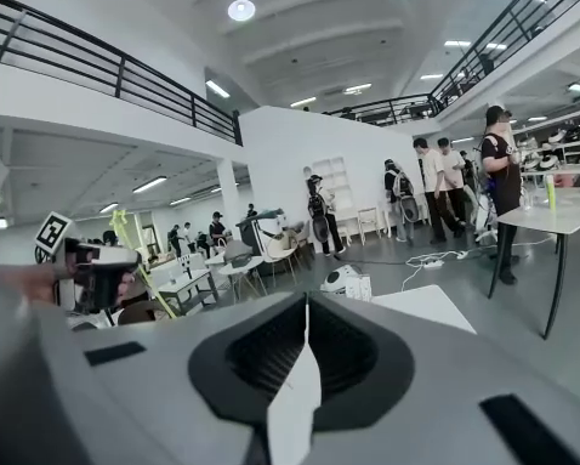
* **distant one of the spot at pixel (248, 157), the spot at pixel (324, 122):** the spot at pixel (248, 157)
* **deeper object, the spot at pixel (347, 112) vs the spot at pixel (168, 97):** the spot at pixel (347, 112)
* **the spot at pixel (367, 158) distance to camera:** 3.49 metres
* **the spot at pixel (353, 213) depth estimate:** 3.59 metres
* **depth reading for the spot at pixel (380, 40):** 3.63 metres
* **line length the spot at pixel (248, 157) to the spot at pixel (347, 112):** 3.54 metres
